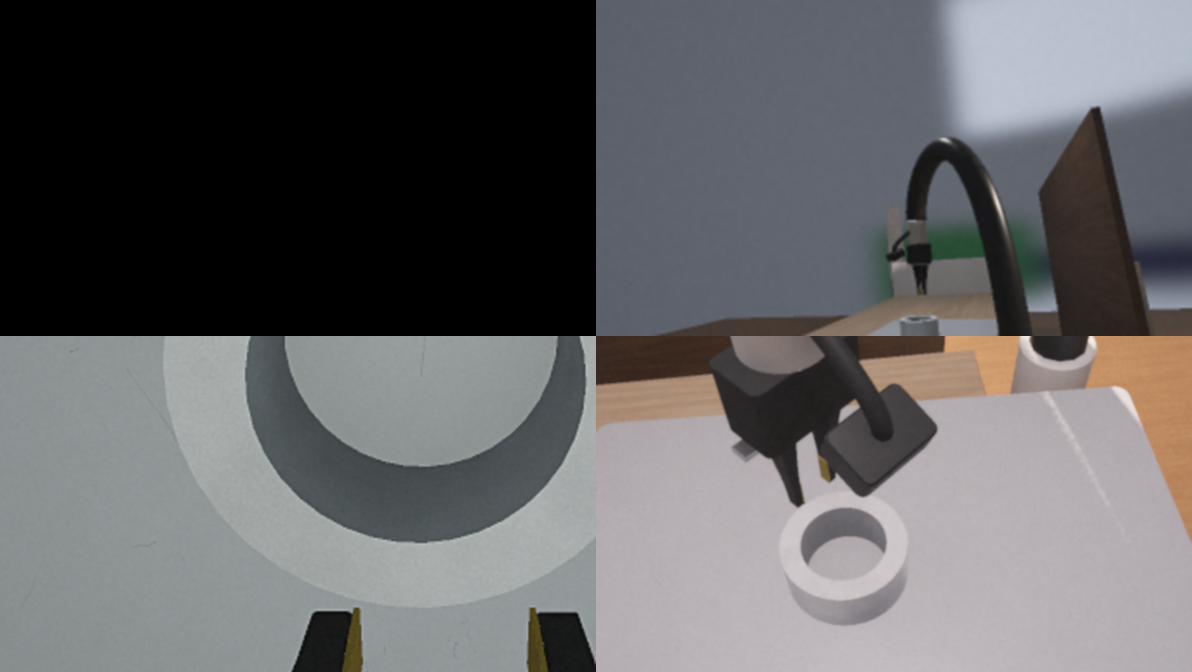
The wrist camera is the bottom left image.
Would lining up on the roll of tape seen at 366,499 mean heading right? No
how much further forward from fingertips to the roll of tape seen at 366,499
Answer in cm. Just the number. 8.3
